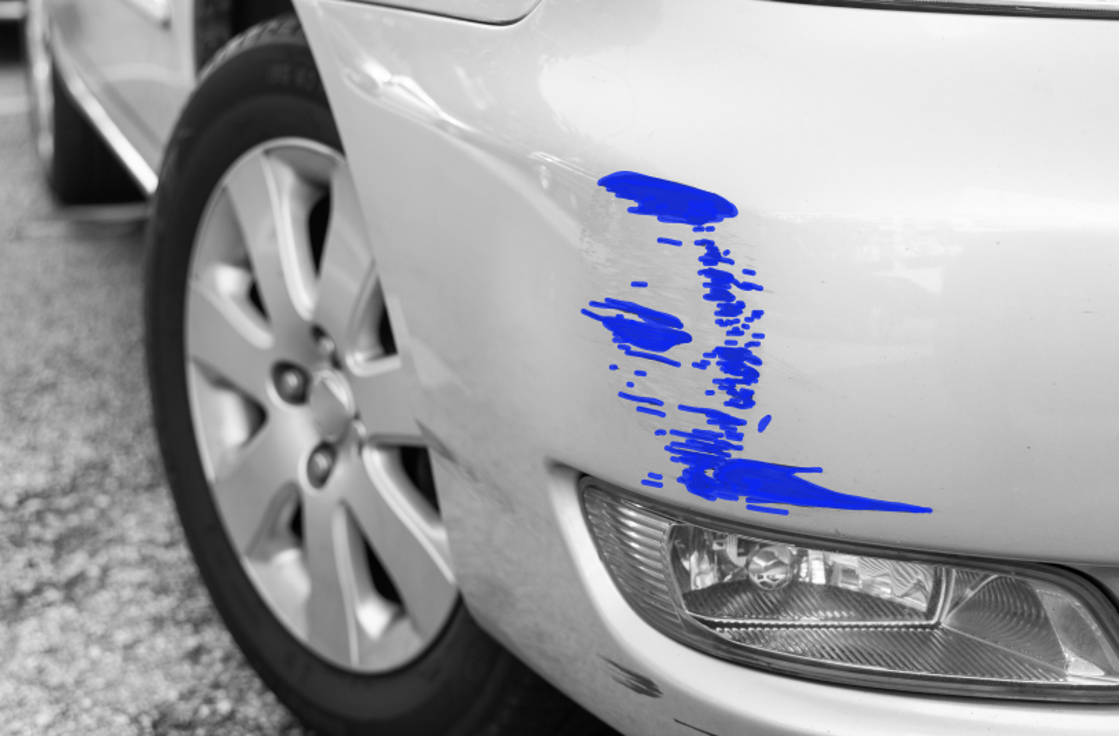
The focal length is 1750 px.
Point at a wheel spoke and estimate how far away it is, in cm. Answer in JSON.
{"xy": [276, 237], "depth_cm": 142.8}
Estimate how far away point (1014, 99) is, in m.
1.020
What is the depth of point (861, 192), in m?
1.015
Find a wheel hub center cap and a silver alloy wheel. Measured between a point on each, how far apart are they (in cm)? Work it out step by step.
Wheel hub center cap: pixel (331, 404), depth ≈ 136.0 cm
Silver alloy wheel: pixel (310, 415), depth ≈ 141.3 cm
Gap across the image ≈ 2.6 cm
Depth gap = 141.3 - 136.0 = 5.3 cm
Total distance = √(gap across the image² + depth gap²) = √(2.6² + 5.3²) = 5.9 cm
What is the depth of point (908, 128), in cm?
102.0
